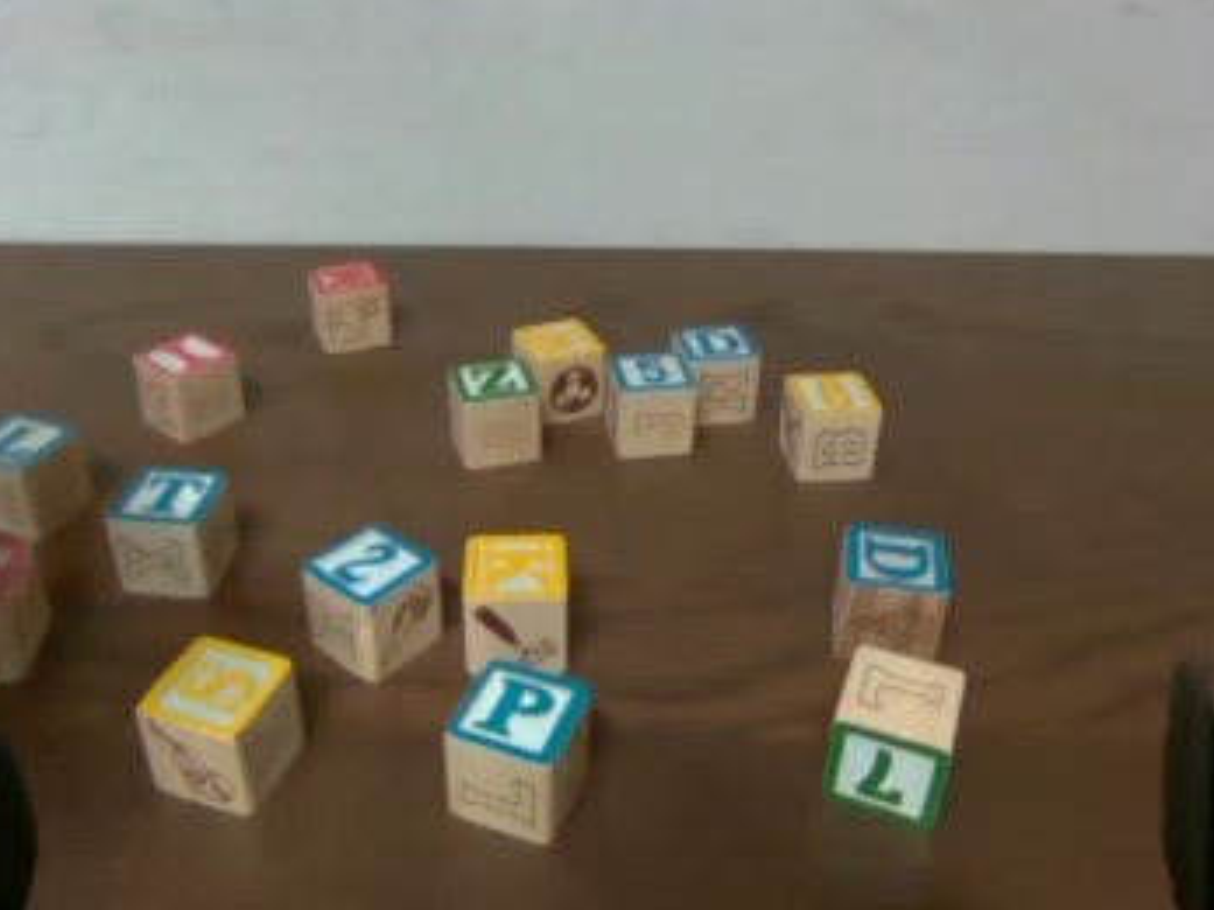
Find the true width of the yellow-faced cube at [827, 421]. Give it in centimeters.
3.7 centimeters
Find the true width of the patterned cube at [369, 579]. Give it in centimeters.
4.4 centimeters
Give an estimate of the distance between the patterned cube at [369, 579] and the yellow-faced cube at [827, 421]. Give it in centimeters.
18.6 centimeters
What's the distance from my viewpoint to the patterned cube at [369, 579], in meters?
0.334 meters
